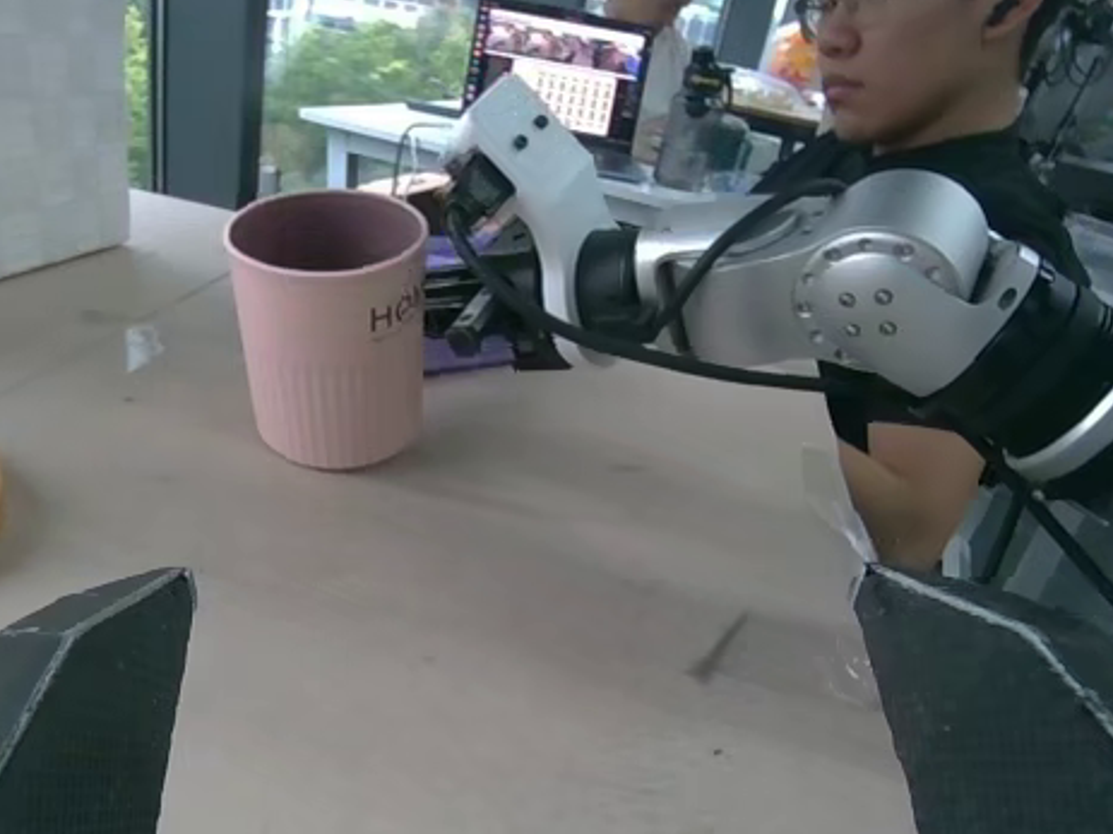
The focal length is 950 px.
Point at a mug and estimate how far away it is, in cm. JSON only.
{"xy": [328, 320], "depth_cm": 35.9}
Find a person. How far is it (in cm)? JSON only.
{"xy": [945, 61], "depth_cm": 74.7}
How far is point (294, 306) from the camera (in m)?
0.355
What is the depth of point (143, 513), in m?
0.368
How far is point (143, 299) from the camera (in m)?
0.580
